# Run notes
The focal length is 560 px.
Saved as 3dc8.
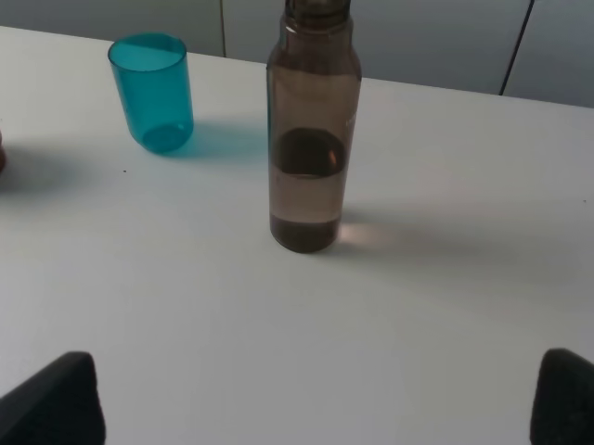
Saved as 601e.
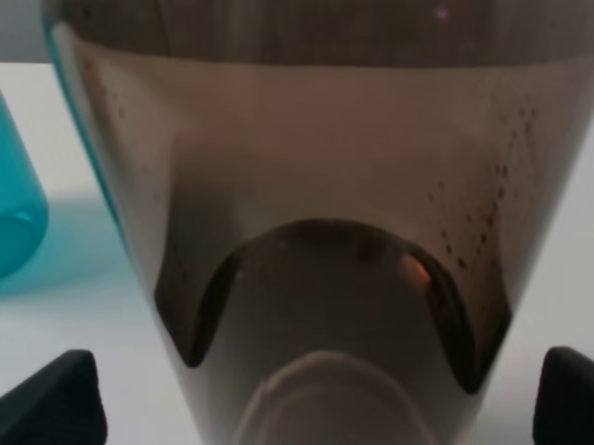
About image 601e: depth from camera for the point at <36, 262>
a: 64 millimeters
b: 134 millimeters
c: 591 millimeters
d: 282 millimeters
d
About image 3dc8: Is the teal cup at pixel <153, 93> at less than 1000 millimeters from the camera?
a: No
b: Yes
b
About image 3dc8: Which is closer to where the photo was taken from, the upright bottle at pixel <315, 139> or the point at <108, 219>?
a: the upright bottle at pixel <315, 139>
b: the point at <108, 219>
a
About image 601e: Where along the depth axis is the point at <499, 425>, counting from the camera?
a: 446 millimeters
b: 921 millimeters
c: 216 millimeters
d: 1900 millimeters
c
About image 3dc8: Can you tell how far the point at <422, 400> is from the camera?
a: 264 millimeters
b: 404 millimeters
b
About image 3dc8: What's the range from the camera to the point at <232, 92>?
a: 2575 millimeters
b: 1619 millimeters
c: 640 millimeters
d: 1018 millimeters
c
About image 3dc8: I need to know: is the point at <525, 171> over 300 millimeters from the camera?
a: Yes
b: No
a
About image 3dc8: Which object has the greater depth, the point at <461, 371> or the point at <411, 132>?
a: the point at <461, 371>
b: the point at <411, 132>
b
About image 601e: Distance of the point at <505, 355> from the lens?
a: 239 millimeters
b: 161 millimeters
a
